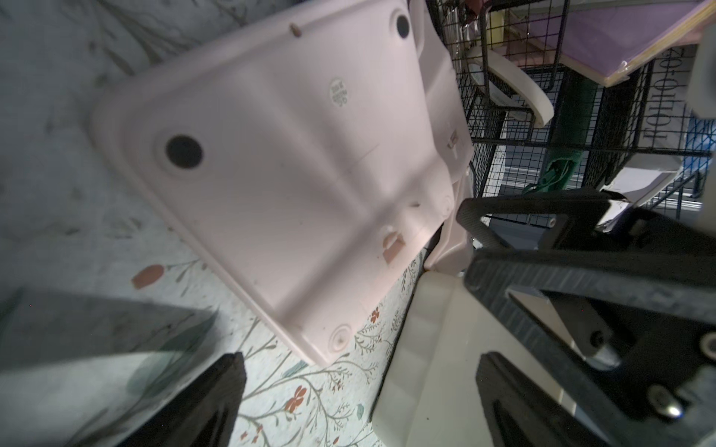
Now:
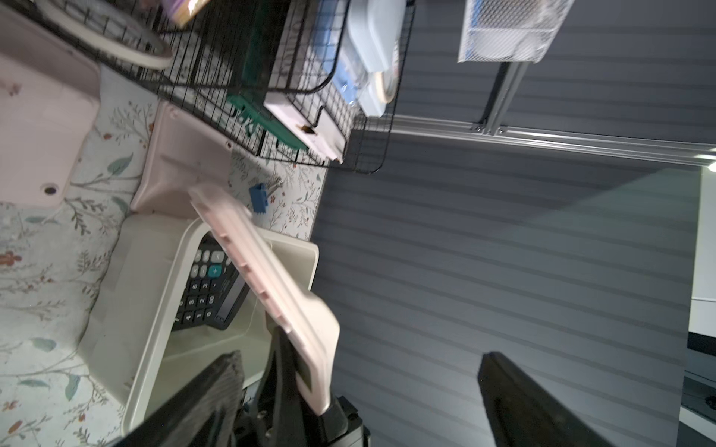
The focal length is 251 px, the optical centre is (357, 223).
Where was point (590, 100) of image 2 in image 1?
out of view
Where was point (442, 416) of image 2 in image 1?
out of view
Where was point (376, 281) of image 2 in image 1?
hidden
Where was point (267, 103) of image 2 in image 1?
[625, 167]
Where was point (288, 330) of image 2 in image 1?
moved
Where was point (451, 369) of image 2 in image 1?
out of view
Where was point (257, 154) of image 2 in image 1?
hidden
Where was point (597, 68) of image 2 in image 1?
out of view
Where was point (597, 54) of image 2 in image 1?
out of view
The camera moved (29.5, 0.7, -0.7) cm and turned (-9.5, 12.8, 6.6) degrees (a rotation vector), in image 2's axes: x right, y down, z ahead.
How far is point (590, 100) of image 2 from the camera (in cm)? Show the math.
Match in image 1: out of view, so can't triangulate
Depth ≈ 54.1 cm
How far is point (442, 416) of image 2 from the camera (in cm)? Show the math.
Match in image 1: out of view, so can't triangulate
Depth ≈ 65.7 cm
